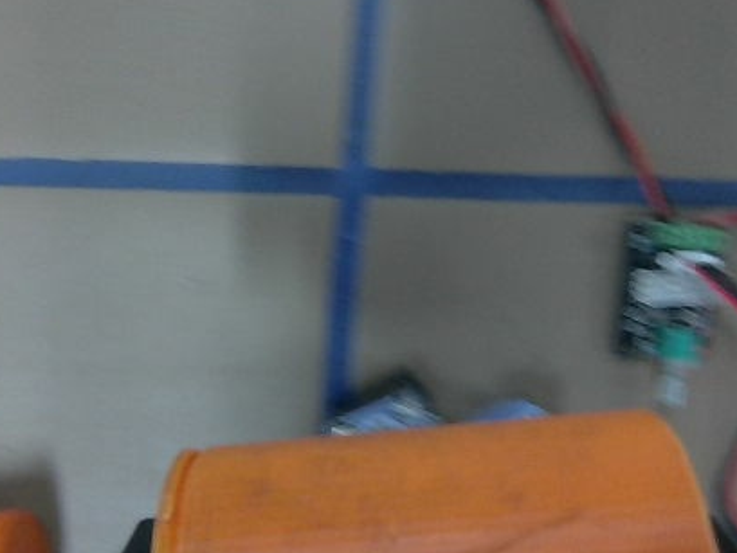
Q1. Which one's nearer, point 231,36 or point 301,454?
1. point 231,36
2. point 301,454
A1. 2

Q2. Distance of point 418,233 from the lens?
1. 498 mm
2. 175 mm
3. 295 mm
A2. 3

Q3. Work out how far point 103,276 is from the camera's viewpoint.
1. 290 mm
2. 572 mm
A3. 1

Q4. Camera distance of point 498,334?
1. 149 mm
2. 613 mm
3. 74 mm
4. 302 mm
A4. 4

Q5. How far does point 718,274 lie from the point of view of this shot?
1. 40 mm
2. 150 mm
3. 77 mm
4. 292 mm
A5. 4

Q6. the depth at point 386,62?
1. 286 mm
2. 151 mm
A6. 1

